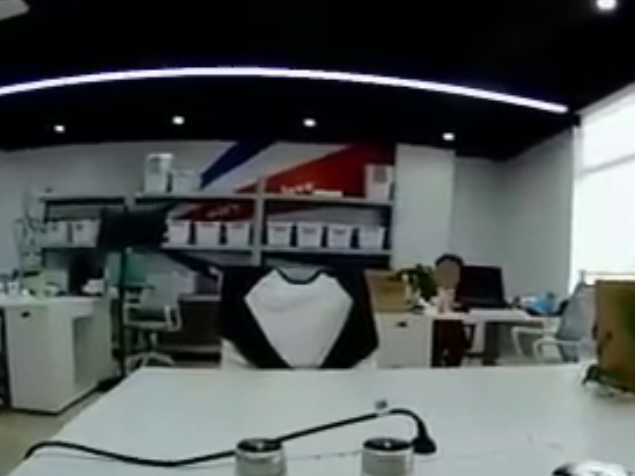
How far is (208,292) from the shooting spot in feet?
16.69

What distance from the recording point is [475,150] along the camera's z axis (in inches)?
214.29

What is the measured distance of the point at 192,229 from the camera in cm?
516.6

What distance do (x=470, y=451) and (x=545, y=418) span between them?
0.711 feet

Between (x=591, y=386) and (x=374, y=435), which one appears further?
(x=591, y=386)

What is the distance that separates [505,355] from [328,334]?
2339 millimetres

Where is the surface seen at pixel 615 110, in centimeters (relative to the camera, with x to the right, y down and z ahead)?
(238.2, -116.6, 347.0)

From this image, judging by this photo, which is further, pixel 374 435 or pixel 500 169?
pixel 500 169

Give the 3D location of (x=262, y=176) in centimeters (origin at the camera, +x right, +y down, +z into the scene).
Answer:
(-63.3, -69.7, 551.0)

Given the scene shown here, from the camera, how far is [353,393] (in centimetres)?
92.7

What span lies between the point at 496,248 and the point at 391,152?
162.3cm

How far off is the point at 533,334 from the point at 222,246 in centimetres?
336.2

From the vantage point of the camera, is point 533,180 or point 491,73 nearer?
point 491,73

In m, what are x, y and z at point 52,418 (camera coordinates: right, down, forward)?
(-1.820, 1.047, 2.739)

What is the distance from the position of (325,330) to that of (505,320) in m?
2.08

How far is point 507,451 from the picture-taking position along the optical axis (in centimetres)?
56.6

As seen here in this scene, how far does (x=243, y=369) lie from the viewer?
114.5 centimetres

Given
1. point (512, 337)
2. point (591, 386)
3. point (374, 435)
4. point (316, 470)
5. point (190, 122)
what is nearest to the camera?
point (316, 470)

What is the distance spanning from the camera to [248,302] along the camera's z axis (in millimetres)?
1351

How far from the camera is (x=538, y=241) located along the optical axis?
4614 millimetres

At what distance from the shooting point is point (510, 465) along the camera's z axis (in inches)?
20.41

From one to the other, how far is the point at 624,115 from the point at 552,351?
214.3 centimetres

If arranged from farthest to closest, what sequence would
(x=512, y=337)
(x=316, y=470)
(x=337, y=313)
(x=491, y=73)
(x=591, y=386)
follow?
(x=491, y=73) > (x=512, y=337) > (x=337, y=313) > (x=591, y=386) > (x=316, y=470)
